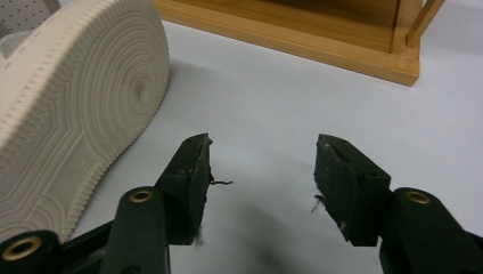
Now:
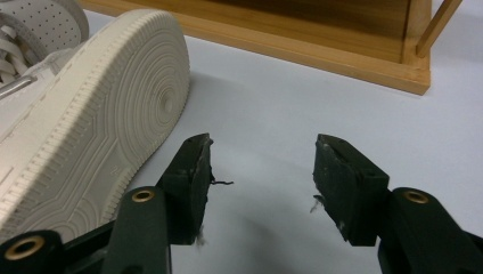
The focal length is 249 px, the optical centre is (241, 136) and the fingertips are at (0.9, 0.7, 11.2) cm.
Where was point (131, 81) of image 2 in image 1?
[97, 68]
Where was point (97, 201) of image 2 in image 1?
[62, 198]
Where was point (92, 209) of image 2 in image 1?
[56, 207]
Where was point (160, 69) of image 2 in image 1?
[132, 55]
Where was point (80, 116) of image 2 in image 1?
[34, 105]
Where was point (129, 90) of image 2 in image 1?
[95, 78]
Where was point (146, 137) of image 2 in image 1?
[119, 129]
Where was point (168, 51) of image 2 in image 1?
[141, 36]
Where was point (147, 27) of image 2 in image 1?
[115, 9]
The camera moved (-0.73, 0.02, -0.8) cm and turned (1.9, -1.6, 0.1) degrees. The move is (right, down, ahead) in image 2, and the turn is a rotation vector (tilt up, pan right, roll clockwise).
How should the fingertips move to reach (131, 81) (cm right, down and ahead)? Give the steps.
Same point in image 1: (97, 68)
Lens distortion: small
With the camera's turn undone = (97, 68) rotated by (-1.9, 1.6, -0.1) degrees = (107, 78)
Shift in x = 107 − 131 = -24 px
Pixels from centre = 107 − 241 = -134 px
Depth = (focal length × move right − pixels from centre × move ahead) ÷ shift = (249 × (-0.73) − (-134) × (-0.8)) ÷ (-24) = (-181.77 − 107.2) ÷ (-24) = -288.97 ÷ (-24) = 12.0 cm
Right of the camera = (x − centre x) × depth ÷ focal length = (131 − 241) × 12.0 ÷ 249 = -5.3 cm
Down from the camera = (y − centre y) × depth ÷ focal length = (81 − 136) × 12.0 ÷ 249 = -2.7 cm
From the fingertips = (right, down, depth) − fingertips = (-5.3, -2.7, 12.0) − (0.9, 0.7, 11.2) = (-6.2, -3.4, 0.8) cm
Between the fingers? no
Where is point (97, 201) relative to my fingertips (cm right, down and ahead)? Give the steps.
Same point in image 1: (62, 198)
Lens distortion: small
With the camera's turn undone = (62, 198) rotated by (-1.9, 1.6, -0.1) degrees = (71, 206)
Shift in x = 71 − 97 = -26 px
Pixels from centre = 71 − 241 = -170 px
Depth = (focal length × move right − pixels from centre × move ahead) ÷ shift = (249 × (-0.73) − (-170) × (-0.8)) ÷ (-26) = (-181.77 − 136) ÷ (-26) = -317.77 ÷ (-26) = 12.2 cm
Right of the camera = (x − centre x) × depth ÷ focal length = (97 − 241) × 12.2 ÷ 249 = -7.1 cm
Down from the camera = (y − centre y) × depth ÷ focal length = (201 − 136) × 12.2 ÷ 249 = 3.2 cm
From the fingertips = (right, down, depth) − fingertips = (-7.1, 3.2, 12.2) − (0.9, 0.7, 11.2) = (-8.0, 2.5, 1.0) cm
Between the fingers? no
